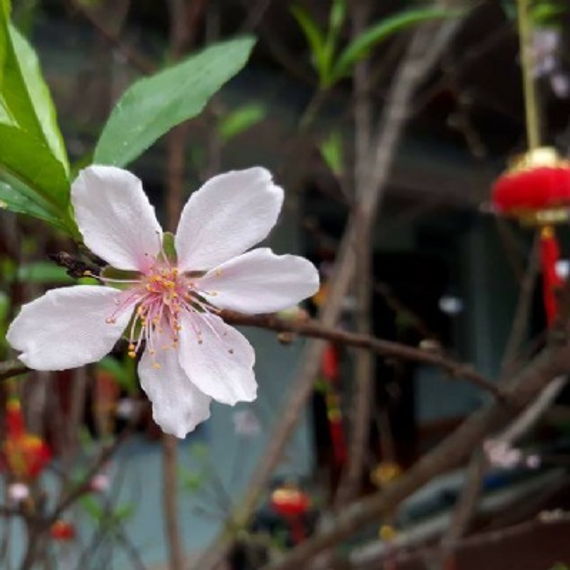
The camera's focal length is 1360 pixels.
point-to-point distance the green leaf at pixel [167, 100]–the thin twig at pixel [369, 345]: 2 inches
